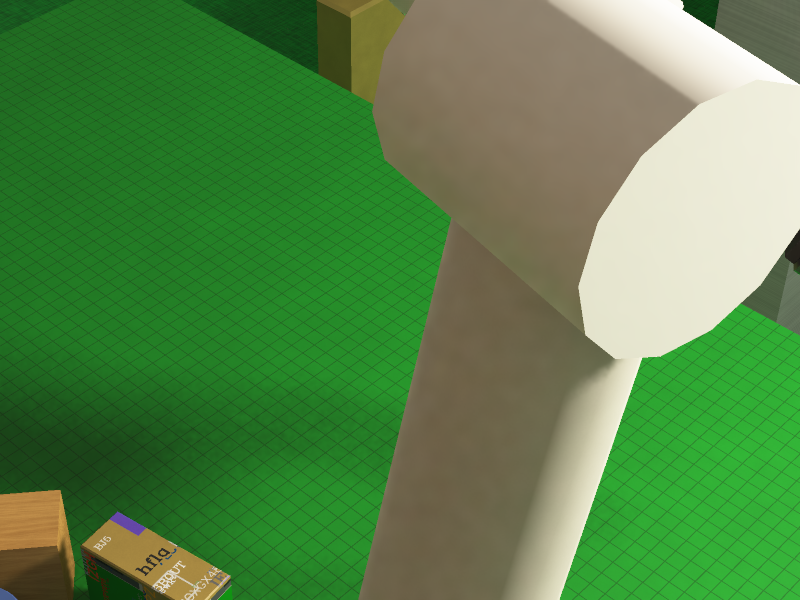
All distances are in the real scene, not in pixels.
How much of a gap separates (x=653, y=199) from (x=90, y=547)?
0.480 m

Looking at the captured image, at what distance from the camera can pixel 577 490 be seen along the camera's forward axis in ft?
1.791

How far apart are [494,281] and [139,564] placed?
1.292ft

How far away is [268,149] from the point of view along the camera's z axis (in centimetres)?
122.3

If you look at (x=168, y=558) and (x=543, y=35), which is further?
(x=168, y=558)

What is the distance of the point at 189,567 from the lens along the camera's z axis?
0.823 meters

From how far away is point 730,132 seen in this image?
1.473 feet

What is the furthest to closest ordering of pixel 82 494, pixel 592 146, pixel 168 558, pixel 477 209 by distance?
pixel 82 494
pixel 168 558
pixel 477 209
pixel 592 146

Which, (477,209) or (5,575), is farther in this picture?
(5,575)

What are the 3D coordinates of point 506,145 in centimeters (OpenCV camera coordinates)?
(3.1, -4.5, 46.2)

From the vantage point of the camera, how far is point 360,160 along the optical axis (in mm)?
1214

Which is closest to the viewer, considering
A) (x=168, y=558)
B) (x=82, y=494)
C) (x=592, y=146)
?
(x=592, y=146)

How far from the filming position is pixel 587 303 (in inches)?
17.92

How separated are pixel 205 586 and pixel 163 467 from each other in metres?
0.169

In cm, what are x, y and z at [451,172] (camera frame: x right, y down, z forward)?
(1.6, -3.9, 48.5)

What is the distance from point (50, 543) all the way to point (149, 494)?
11.8cm

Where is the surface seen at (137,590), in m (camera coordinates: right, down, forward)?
(-0.138, 0.152, 0.824)

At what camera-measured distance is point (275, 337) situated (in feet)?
3.479

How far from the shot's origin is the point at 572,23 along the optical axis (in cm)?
46.5

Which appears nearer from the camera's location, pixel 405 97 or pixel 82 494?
pixel 405 97

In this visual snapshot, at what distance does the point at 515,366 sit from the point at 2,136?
0.818 metres

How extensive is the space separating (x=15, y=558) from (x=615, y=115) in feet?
1.700

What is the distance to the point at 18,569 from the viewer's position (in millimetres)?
849
